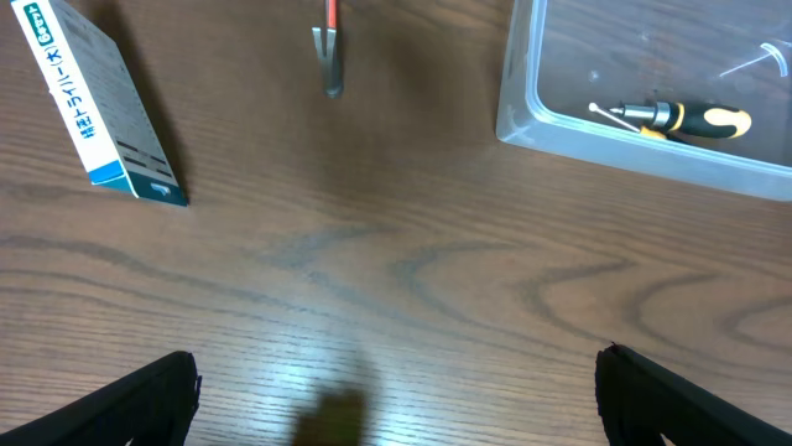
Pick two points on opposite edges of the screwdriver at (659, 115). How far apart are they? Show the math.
Actual size ~ 12.4 cm
Opposite edges: (610, 110), (750, 125)
Size in pixels = sqrt((750 - 610)**2 + (125 - 110)**2) = 141 px
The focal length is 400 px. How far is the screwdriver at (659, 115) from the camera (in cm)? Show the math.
Distance = focal length * actual size / size in pixels = 400 * 12.4 / 141 = 35.2 cm
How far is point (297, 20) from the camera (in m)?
0.338
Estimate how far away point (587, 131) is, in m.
0.260
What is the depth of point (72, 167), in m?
0.307
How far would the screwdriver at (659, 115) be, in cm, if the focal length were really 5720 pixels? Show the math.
Distance = focal length * actual size / size in pixels = 5720 * 12.4 / 141 = 503.0 cm
